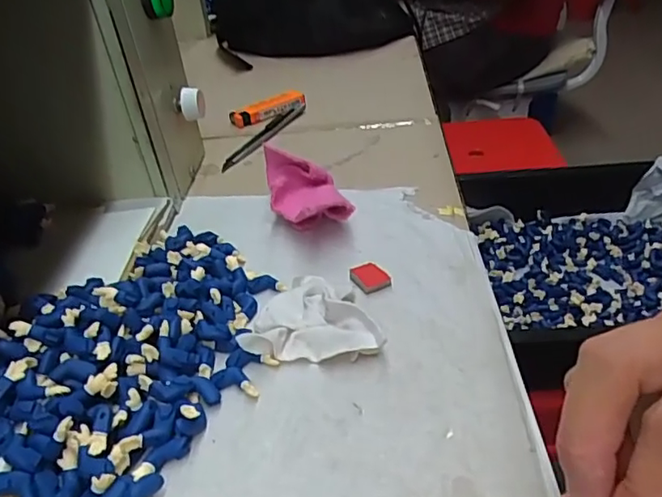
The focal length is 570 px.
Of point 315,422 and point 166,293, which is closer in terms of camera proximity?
point 315,422

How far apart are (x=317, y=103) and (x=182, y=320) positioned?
529 mm

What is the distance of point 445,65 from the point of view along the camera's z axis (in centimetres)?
113.8

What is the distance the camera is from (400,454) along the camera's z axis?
26.0 cm

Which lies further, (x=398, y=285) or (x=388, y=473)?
(x=398, y=285)

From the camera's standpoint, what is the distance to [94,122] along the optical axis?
0.410m

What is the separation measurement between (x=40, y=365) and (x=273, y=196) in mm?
187

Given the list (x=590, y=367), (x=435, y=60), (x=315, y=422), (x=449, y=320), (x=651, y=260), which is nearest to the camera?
(x=590, y=367)

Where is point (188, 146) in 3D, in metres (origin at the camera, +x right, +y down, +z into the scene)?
(-0.121, -0.087, 0.488)

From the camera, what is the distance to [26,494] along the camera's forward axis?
0.243 meters

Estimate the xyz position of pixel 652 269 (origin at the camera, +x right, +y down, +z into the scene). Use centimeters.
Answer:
(38.2, 2.4, 68.1)

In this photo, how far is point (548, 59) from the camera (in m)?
1.160

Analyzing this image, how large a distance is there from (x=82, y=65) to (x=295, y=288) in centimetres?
21.1

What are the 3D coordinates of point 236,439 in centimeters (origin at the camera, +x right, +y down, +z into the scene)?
(-4.5, 9.2, 27.7)

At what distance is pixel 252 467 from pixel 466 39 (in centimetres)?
104.0

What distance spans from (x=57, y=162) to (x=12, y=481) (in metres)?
0.257

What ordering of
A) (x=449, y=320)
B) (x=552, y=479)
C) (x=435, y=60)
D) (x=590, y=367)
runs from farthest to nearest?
(x=435, y=60) > (x=449, y=320) > (x=552, y=479) > (x=590, y=367)

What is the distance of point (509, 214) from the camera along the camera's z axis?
0.762 m

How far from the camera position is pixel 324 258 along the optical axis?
15.36 inches

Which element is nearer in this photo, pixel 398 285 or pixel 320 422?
pixel 320 422

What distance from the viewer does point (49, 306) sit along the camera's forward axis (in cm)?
32.5

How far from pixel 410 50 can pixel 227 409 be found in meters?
0.556

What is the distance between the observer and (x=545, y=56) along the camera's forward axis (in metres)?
1.167
